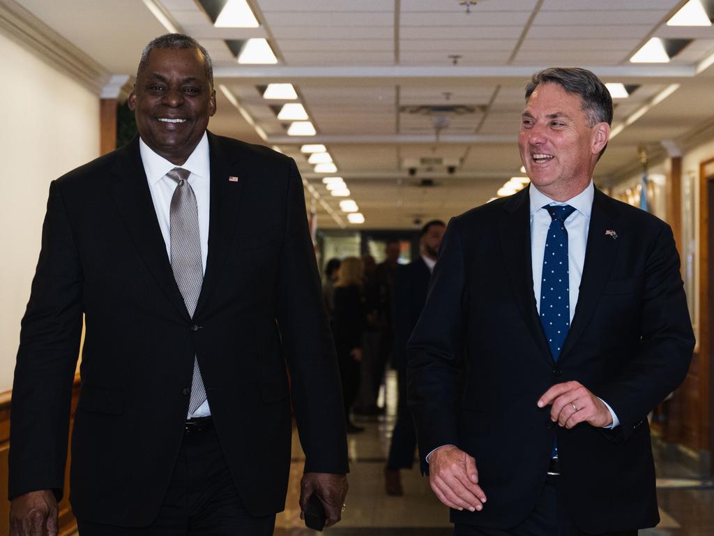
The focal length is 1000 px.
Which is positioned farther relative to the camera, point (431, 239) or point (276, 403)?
point (431, 239)

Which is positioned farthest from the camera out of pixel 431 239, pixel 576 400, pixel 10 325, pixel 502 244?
pixel 431 239

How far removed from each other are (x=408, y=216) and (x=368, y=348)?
1412 cm

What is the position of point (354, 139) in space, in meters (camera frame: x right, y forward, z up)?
(-0.03, 11.21, 1.44)

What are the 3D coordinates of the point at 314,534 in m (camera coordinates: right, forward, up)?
(-0.25, 5.89, -1.57)

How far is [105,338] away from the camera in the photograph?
2.26m

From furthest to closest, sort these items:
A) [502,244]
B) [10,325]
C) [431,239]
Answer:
[431,239] → [10,325] → [502,244]

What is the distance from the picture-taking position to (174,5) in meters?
5.76

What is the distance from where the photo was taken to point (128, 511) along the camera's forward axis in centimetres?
220

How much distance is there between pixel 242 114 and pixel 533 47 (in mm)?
3265

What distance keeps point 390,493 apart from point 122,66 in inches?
137

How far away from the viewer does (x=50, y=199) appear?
234 centimetres

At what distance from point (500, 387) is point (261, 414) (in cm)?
57

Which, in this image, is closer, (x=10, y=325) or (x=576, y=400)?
(x=576, y=400)

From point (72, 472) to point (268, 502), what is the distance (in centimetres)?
46

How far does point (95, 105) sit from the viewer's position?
23.8 ft

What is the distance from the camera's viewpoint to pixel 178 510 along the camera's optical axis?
222 centimetres

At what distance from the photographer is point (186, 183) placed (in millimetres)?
2354

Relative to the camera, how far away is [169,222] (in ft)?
7.61

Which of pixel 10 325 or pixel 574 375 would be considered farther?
pixel 10 325

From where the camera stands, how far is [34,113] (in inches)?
230

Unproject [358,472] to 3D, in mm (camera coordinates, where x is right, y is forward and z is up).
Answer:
(14, 7812, -1595)

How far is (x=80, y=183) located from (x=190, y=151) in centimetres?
27
